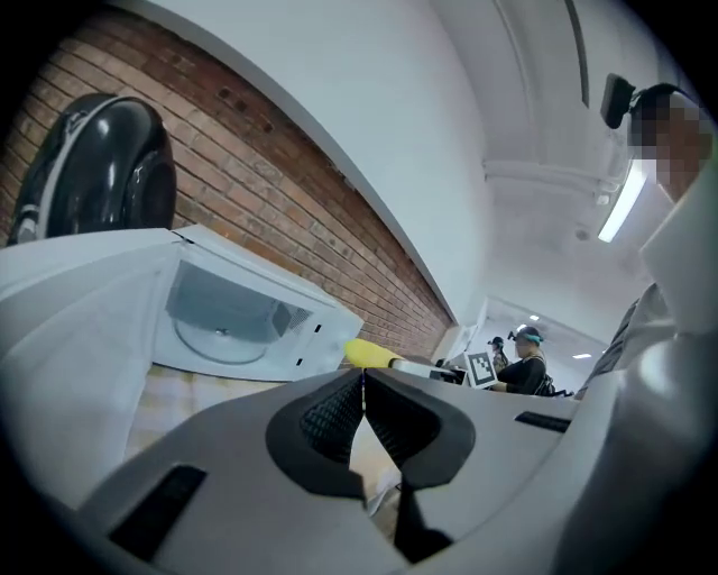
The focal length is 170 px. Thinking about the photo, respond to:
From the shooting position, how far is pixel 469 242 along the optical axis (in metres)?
1.439

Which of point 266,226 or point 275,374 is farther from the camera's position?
point 266,226

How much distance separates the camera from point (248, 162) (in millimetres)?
378

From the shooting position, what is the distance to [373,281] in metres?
0.917

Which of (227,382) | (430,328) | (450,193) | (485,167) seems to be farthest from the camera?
(430,328)

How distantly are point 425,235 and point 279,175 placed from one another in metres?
0.748

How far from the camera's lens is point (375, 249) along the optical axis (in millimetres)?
844

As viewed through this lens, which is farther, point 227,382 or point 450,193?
point 450,193

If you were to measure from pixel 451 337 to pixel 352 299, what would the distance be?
2.280 meters

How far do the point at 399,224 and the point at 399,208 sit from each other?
68mm

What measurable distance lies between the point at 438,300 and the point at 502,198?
162.7 centimetres

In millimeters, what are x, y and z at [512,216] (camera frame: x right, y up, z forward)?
(2110, 986, 1791)

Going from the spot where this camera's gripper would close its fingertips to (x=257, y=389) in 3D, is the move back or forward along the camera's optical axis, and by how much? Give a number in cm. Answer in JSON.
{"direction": "forward", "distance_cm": 20.1}

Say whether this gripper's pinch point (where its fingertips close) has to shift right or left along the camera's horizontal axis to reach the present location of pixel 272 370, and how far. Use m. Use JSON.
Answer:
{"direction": "left", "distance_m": 0.218}

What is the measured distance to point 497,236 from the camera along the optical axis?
234.1 cm

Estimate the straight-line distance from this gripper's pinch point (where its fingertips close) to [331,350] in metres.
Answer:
0.330

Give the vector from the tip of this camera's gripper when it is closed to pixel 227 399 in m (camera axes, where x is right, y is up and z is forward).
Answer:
(-0.260, -0.160, 0.127)

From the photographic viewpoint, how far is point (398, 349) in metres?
1.470

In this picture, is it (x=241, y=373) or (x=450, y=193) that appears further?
(x=450, y=193)

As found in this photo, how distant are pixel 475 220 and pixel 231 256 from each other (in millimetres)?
1862

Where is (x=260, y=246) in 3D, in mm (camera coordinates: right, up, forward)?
(-323, 131, 497)

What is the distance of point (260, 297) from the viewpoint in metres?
0.507

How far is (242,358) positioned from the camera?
31.8 centimetres

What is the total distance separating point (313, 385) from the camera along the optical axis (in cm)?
7.7

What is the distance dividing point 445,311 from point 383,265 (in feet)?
5.123

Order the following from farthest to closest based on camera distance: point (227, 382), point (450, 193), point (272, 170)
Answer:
1. point (450, 193)
2. point (272, 170)
3. point (227, 382)

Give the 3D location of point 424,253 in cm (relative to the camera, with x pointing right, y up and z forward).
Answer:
(36.9, 19.4, 93.0)
